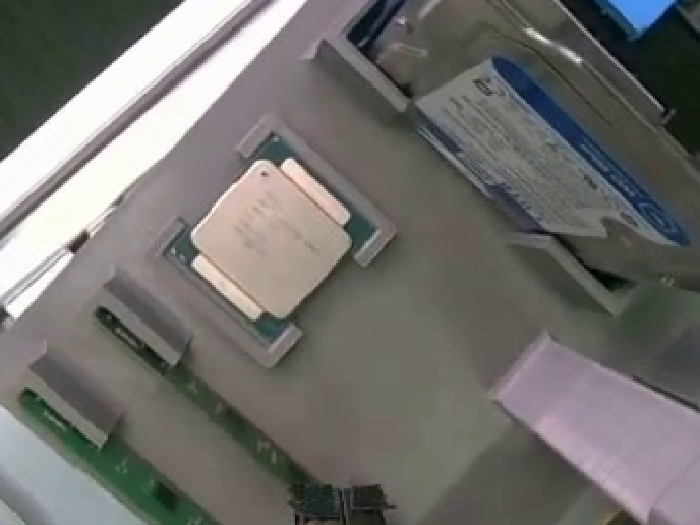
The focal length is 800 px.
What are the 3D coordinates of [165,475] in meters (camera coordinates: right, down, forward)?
(-0.065, 0.075, 0.278)

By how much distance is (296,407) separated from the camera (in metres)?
0.281

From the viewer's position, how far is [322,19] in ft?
0.900

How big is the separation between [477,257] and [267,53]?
0.333ft

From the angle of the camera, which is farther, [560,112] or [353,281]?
[353,281]

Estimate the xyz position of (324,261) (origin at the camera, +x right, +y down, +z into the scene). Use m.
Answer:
(-0.009, 0.000, 0.266)

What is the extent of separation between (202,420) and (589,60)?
188 mm

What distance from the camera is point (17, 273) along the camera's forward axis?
27.5cm

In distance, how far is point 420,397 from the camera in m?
0.287

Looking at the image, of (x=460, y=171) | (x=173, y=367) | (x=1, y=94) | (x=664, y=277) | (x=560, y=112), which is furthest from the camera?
(x=1, y=94)

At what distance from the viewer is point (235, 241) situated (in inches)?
10.32

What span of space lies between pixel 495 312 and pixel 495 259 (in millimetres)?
19

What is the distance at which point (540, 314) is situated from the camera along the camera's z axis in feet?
0.950

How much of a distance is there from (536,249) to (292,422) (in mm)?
102

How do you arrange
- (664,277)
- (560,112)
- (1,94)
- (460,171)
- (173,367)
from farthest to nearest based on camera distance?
(1,94)
(460,171)
(173,367)
(664,277)
(560,112)

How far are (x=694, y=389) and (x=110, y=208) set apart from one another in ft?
0.675

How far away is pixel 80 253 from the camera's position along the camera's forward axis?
272 mm

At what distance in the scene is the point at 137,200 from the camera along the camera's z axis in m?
0.272

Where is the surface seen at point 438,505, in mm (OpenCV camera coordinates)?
(32, 88, 290)

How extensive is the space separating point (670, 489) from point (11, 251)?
220 mm

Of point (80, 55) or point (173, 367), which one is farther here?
point (80, 55)

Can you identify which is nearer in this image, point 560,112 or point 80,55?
point 560,112

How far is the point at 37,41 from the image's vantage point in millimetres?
1068
